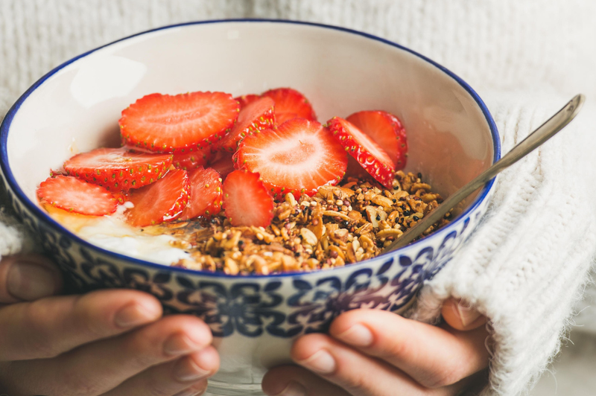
[request] Do you think the metal spoon or the strawberry slice @ x=178, y=120 is closer to the camera?
[reply] The metal spoon
[request] Where along the depth axis is the point at x=434, y=144, counting from the camera?
[reply] 0.280 metres
[request] distance from camera to the point at x=127, y=50?
[reply] 0.283 metres
[request] Depth reading at the point at x=530, y=208?
[reply] 0.240 metres
